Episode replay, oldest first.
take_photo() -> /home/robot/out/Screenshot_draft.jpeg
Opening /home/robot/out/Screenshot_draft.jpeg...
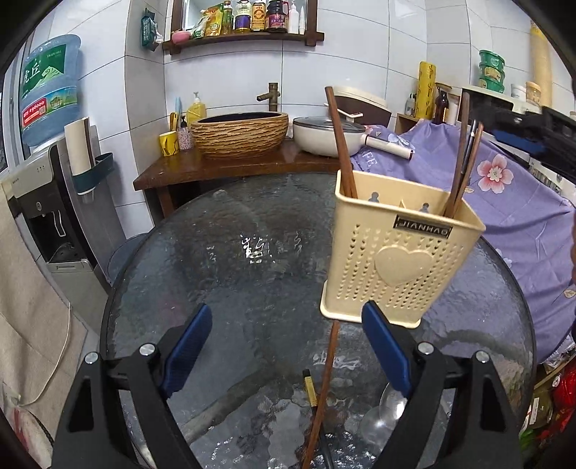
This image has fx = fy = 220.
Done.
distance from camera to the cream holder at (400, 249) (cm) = 17
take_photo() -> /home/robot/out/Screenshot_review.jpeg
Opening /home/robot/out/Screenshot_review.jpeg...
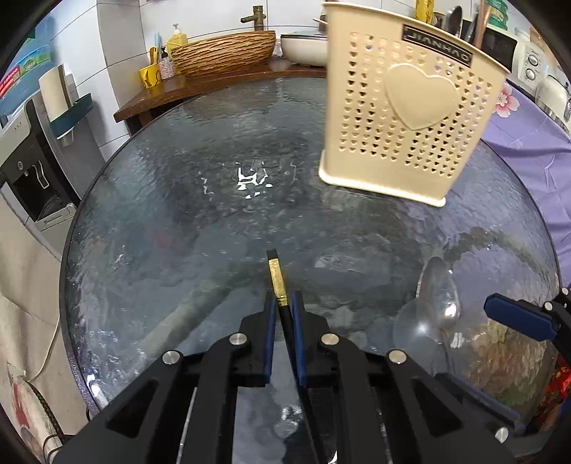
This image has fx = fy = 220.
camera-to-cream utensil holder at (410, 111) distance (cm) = 12
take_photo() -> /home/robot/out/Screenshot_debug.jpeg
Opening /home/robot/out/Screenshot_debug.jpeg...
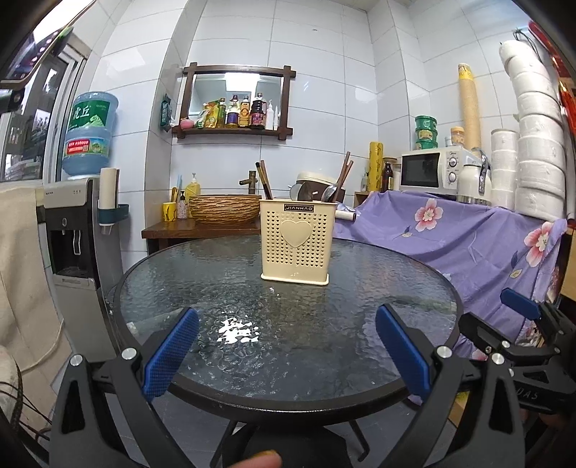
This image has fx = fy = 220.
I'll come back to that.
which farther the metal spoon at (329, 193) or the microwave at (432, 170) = microwave
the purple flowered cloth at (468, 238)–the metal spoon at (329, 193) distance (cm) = 62
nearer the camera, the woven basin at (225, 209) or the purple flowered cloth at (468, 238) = purple flowered cloth
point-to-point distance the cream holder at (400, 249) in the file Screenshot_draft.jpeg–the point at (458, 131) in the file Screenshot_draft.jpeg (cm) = 99
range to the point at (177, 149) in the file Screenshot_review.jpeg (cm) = 25
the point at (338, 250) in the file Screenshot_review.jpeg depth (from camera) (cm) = 16
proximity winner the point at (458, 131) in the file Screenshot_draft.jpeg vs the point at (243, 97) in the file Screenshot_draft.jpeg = point at (458, 131) in the file Screenshot_draft.jpeg
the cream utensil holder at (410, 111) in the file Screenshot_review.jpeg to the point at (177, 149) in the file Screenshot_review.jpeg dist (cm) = 27
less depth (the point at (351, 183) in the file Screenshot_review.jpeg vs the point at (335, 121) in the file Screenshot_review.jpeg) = point at (335, 121) in the file Screenshot_review.jpeg
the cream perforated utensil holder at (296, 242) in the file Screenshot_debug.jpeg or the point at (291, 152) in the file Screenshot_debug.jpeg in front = cream perforated utensil holder at (296, 242) in the file Screenshot_debug.jpeg
